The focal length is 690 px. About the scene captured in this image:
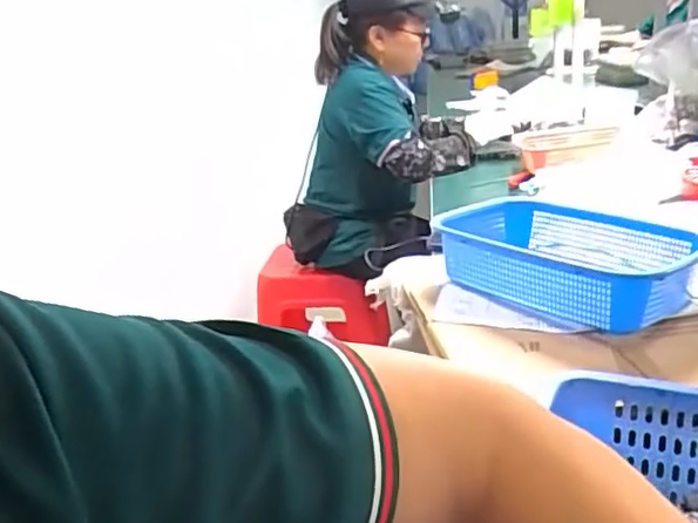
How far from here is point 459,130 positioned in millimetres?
1674

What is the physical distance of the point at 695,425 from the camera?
1.690 ft

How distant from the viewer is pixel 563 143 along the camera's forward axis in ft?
4.94

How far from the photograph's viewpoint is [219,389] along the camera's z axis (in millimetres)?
222

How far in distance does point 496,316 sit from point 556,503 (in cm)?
52.8

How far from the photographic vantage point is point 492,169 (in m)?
1.56

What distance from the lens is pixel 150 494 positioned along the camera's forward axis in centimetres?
20.0

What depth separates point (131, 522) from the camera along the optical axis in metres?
0.20

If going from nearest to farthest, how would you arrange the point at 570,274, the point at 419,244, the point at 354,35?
1. the point at 570,274
2. the point at 419,244
3. the point at 354,35

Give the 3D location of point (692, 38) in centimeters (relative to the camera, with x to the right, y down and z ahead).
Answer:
(85.2, -55.4, 169.4)

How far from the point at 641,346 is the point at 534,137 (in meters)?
0.98

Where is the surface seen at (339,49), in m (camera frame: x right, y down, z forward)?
(-0.026, -0.590, 1.909)

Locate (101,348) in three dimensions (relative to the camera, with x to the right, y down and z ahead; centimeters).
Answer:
(-7.6, 2.7, 21.0)

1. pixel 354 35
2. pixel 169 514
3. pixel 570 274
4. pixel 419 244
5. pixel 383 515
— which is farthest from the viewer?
pixel 354 35

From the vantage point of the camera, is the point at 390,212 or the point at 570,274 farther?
the point at 390,212

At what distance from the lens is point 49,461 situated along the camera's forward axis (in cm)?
18.2

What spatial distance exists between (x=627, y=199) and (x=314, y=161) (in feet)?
2.55

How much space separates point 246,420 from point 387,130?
4.643ft

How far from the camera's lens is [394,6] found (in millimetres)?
1624

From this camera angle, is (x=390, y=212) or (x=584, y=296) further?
(x=390, y=212)

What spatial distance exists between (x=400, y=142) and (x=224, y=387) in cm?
138.6

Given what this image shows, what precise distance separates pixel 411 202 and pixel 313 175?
0.26 m

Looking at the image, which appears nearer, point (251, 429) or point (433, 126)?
point (251, 429)
